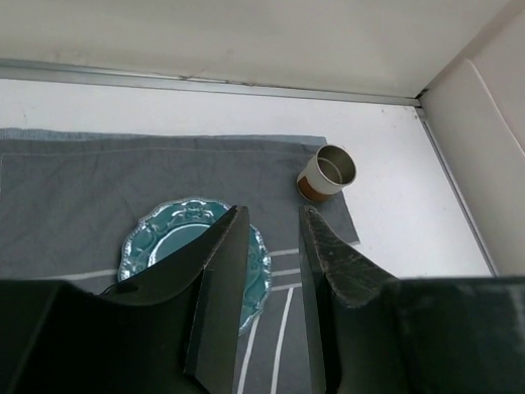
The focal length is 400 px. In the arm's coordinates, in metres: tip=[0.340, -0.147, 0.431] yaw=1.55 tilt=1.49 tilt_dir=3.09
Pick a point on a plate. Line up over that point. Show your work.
Plate: pixel (164, 240)
Going straight down, the gripper lands at: (132, 361)
Gap right in the image ≈ 0.009 m
Gap up in the image ≈ 0.151 m
Image right, in the arm's axes = (cos(yaw), sin(yaw)) = (cos(1.55), sin(1.55)) = (0.021, 1.000)
Image up, in the arm's axes = (-sin(yaw), cos(yaw)) = (-1.000, 0.021)
Move = gap right × image right + gap up × image up = 0.009 × (0.021, 1.000) + 0.151 × (-1.000, 0.021) = (-0.151, 0.012) m
New position = tip + move = (0.340, -0.147) + (-0.151, 0.012) = (0.189, -0.135) m
Distance to move = √((-0.151)² + 0.012²) = 0.151 m
Lined up before the move (within 0.02 m)? 0.151 ≥ 0.02, so no
